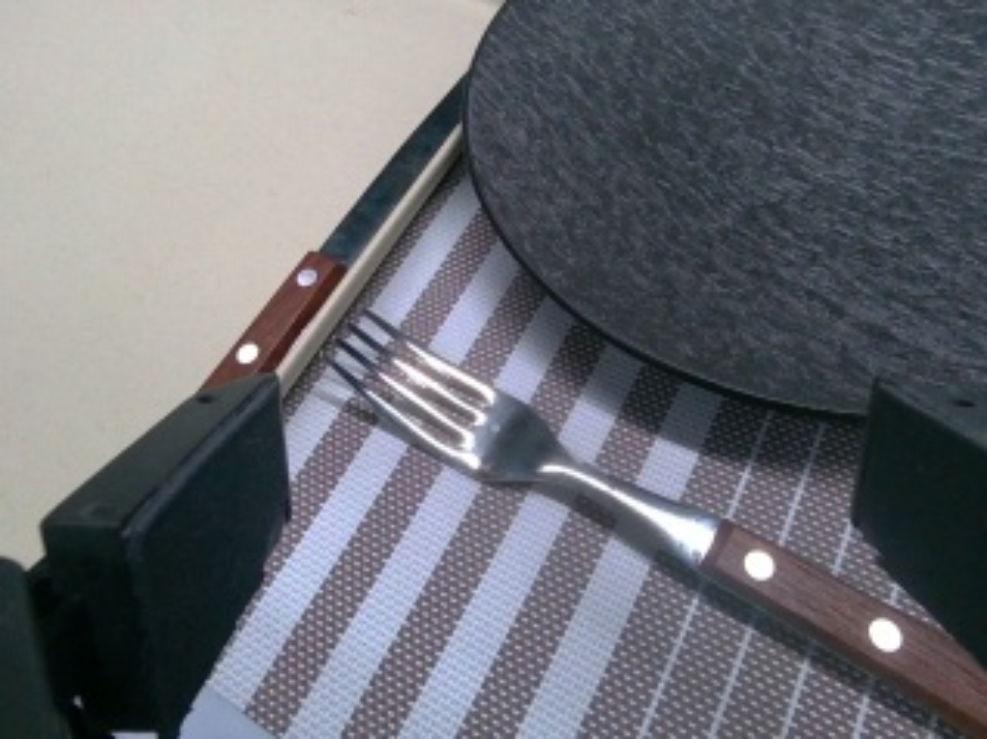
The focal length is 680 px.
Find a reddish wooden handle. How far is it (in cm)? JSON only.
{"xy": [858, 625], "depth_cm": 14.0}
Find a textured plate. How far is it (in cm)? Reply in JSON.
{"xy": [827, 187], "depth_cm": 19.5}
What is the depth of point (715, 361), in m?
0.162
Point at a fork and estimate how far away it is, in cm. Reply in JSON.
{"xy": [451, 414], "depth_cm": 18.2}
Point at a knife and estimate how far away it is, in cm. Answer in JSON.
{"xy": [293, 308], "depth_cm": 18.7}
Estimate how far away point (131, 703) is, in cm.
6.5
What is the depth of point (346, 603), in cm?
16.2
